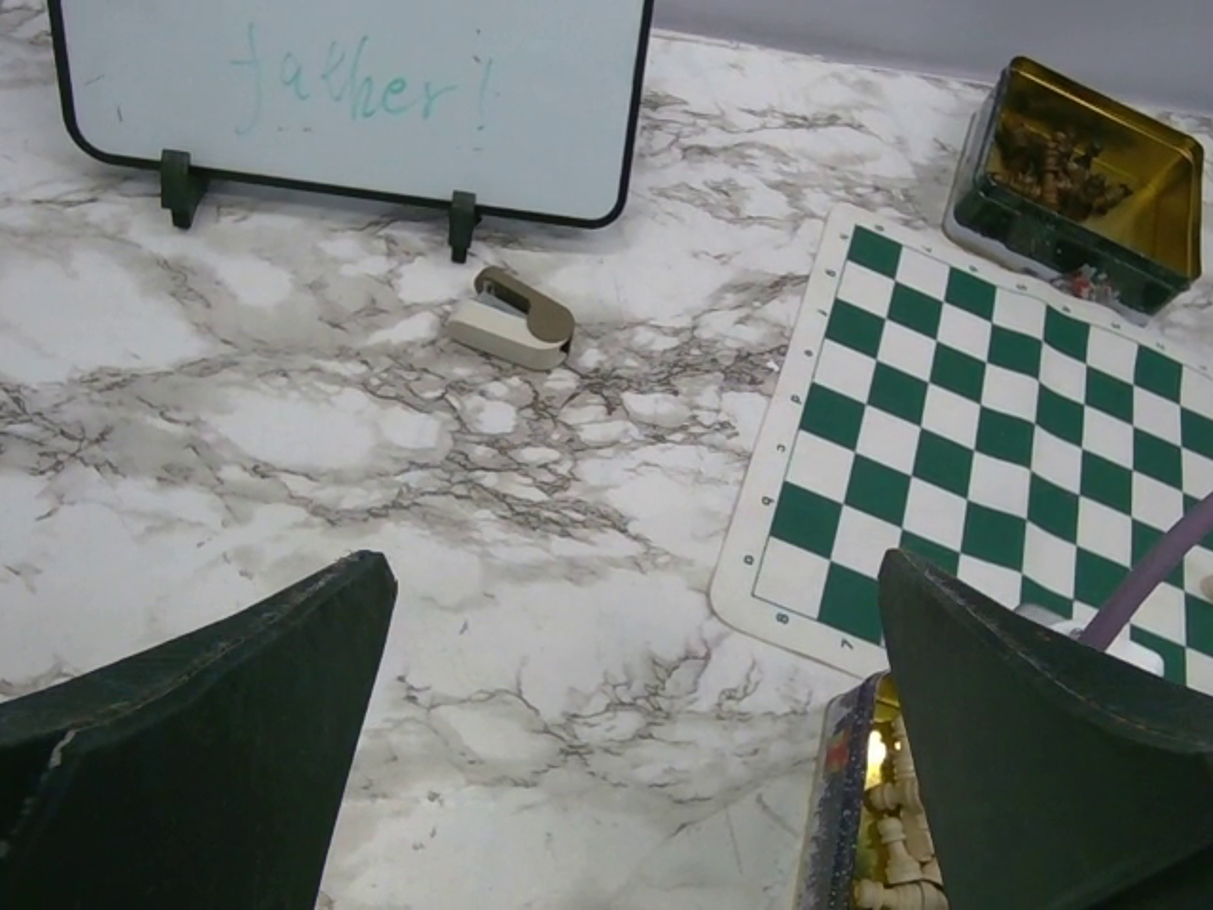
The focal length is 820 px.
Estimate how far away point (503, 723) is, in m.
0.37
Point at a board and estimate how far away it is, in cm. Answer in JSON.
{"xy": [400, 99], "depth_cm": 44.4}
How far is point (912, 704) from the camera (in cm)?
12.9
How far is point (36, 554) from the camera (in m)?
0.36
